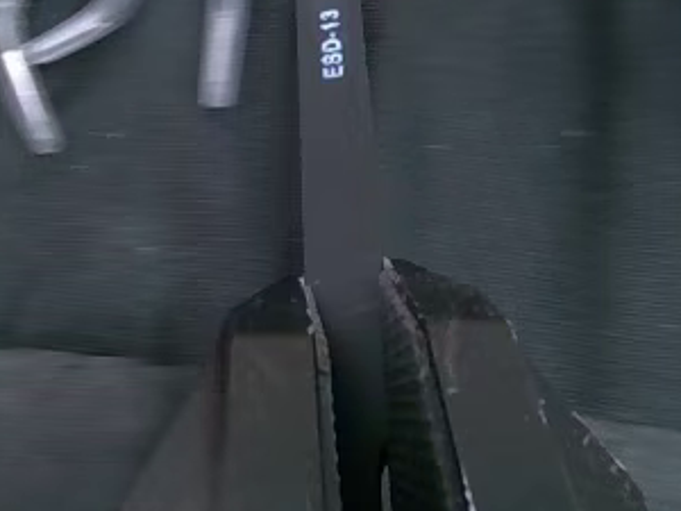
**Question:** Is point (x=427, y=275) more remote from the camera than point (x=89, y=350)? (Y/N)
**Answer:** N

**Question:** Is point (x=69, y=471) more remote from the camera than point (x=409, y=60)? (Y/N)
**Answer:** N

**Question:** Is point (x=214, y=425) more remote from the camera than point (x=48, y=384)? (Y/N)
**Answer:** N

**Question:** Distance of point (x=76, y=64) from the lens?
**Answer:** 5.0 in.

